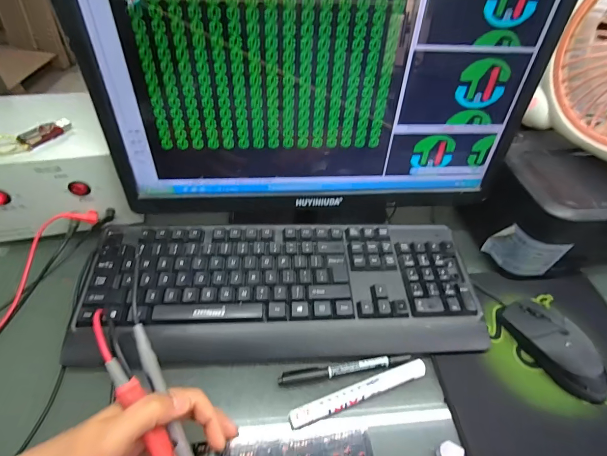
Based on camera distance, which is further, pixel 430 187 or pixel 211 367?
pixel 430 187

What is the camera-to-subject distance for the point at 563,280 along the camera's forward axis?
42.9 centimetres

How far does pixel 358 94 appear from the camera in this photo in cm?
33.2

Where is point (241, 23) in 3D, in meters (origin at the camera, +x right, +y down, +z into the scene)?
(-0.053, -0.175, 0.285)

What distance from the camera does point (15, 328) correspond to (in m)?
0.36

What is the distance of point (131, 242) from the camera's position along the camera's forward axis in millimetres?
387

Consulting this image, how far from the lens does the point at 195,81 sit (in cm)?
31.1

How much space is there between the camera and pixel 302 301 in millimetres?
360

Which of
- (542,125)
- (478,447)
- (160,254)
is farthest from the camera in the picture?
(542,125)

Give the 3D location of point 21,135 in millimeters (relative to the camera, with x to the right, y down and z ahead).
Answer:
(-306, -100, 361)

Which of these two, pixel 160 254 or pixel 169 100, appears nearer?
pixel 169 100

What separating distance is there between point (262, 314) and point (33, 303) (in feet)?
0.84

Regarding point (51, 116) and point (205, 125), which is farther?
point (51, 116)

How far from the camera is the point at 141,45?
0.950 ft

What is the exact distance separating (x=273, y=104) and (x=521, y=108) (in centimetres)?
26.4

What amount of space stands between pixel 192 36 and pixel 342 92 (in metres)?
0.14

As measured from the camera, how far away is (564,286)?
16.75 inches

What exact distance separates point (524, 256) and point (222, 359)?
0.37 meters

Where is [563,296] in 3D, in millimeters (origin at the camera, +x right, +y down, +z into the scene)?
(328, 86, 420)

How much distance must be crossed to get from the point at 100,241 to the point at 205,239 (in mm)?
117

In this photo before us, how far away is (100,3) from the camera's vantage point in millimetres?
268

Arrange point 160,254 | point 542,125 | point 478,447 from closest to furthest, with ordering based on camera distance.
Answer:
point 478,447 < point 160,254 < point 542,125

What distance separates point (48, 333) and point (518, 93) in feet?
1.92
